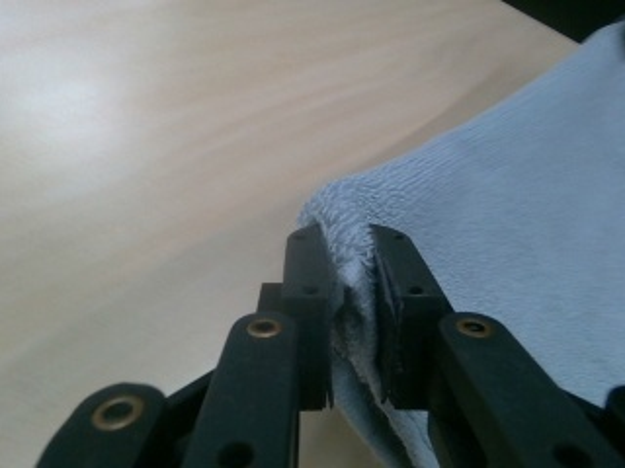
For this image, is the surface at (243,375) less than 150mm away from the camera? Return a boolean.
True
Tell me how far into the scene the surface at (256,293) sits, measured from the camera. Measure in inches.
About 7.2in
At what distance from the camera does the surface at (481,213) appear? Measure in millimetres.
About 219mm
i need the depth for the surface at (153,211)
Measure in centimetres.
About 19.5cm
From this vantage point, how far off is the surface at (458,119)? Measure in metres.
About 0.324m
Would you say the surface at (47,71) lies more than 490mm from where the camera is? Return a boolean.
False
